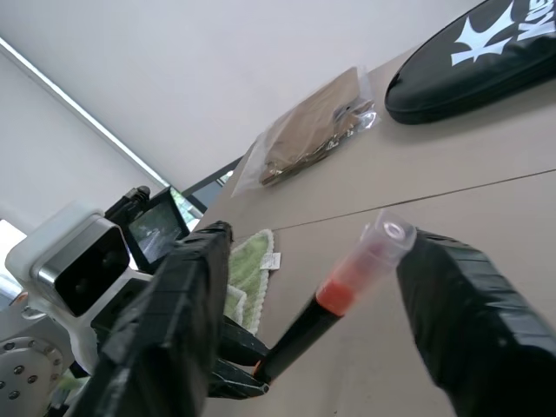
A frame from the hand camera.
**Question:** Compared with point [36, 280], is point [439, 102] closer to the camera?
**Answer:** no

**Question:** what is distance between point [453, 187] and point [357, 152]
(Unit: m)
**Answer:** Roughly 0.169 metres.

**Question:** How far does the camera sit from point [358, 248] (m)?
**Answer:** The camera is 0.091 metres from point [358, 248].

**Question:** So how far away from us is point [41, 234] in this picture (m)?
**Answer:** Somewhere near 0.147 metres.

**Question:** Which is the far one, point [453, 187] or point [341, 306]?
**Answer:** Point [453, 187], it's more distant.

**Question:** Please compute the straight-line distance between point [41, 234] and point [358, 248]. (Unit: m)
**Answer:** Approximately 0.135 metres.

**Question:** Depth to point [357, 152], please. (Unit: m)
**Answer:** About 0.416 metres from the camera.

